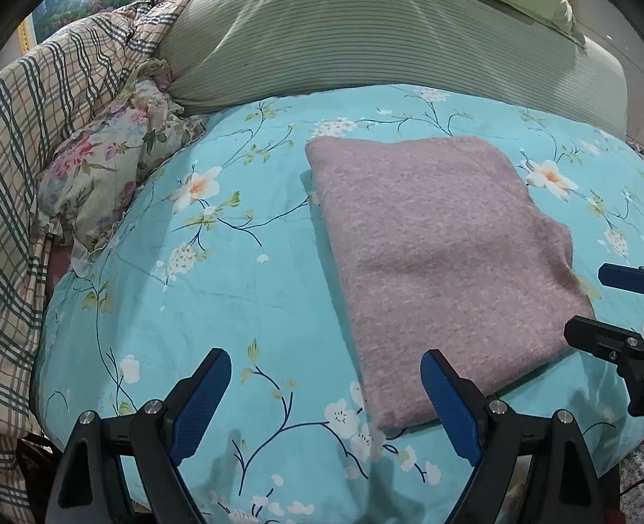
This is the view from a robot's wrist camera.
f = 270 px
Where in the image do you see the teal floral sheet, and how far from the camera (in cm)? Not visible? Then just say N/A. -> (227,291), 24.3 centimetres
